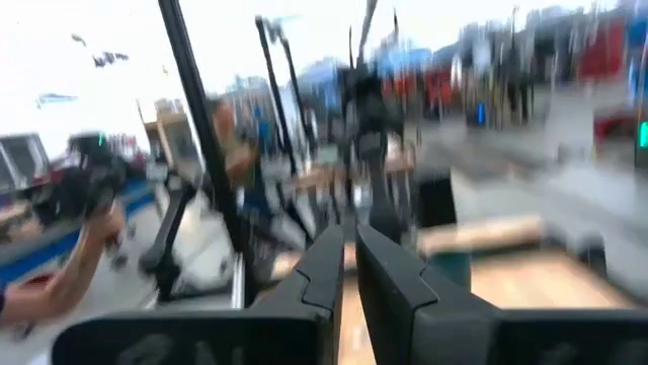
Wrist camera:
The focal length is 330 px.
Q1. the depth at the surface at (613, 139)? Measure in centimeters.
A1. 324.9

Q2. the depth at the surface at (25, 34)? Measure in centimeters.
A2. 326.2

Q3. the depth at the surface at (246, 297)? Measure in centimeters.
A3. 79.5

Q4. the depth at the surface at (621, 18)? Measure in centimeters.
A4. 405.8

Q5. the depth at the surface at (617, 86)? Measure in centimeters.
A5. 423.4

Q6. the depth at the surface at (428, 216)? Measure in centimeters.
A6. 222.0

